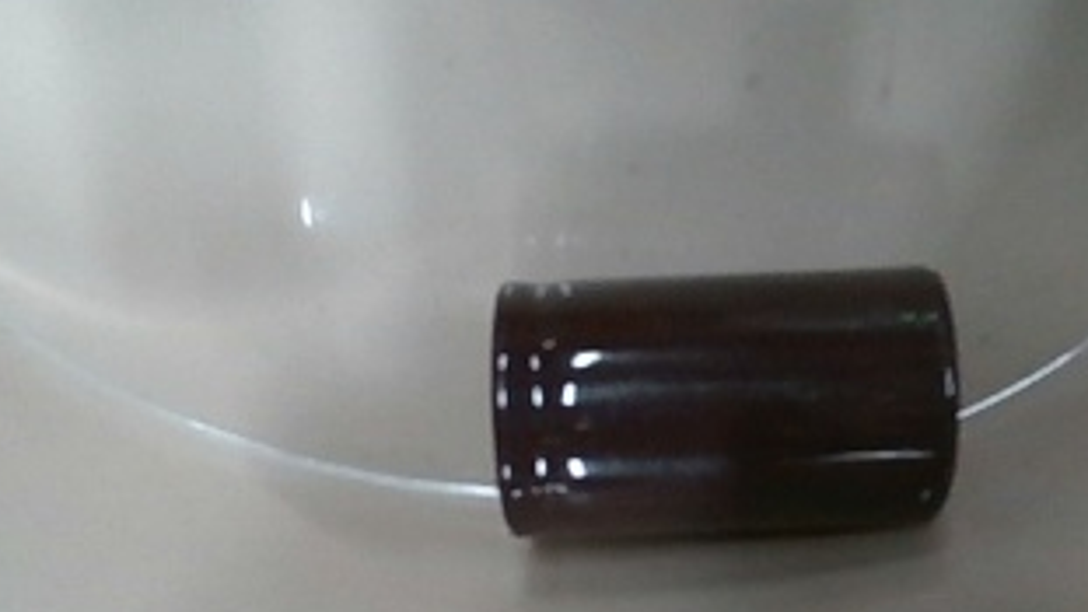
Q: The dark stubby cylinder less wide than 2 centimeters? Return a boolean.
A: False
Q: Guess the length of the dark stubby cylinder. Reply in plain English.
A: That's around 5.6 centimeters.
